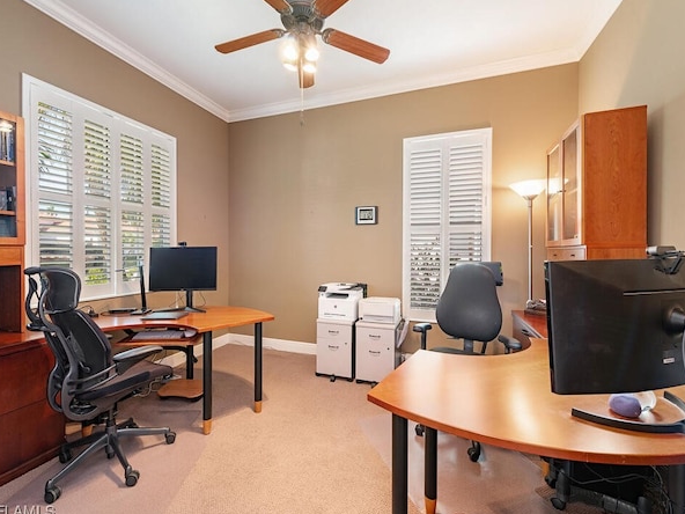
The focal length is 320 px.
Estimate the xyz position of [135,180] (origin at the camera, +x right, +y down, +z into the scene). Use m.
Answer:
(-2.07, -0.77, 3.18)

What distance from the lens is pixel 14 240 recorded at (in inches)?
78.7

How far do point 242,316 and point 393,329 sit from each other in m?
1.44

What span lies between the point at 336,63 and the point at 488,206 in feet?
6.81

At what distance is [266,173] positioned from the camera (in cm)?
423

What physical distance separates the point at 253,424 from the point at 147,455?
702mm

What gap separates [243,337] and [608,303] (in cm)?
418

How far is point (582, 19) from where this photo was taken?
2.56 m

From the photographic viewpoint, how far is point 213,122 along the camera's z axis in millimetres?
4146

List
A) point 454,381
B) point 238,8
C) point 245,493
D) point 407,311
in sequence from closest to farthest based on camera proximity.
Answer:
point 454,381 < point 245,493 < point 238,8 < point 407,311

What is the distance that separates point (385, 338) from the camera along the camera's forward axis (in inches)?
126

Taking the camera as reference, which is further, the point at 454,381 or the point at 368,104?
the point at 368,104

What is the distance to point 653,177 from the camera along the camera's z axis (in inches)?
75.9

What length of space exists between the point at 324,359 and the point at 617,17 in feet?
11.9

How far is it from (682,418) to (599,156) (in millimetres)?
1529

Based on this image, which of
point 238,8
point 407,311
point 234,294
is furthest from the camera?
point 234,294

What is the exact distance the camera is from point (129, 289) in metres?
3.13

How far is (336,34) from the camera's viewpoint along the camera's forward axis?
2.01m

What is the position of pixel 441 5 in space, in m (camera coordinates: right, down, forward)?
(0.73, -1.87, 2.39)

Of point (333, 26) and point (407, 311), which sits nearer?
point (333, 26)

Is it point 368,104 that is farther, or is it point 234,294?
point 234,294

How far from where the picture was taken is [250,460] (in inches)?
81.6

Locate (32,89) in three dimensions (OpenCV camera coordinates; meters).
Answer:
(-2.28, -1.23, 2.31)
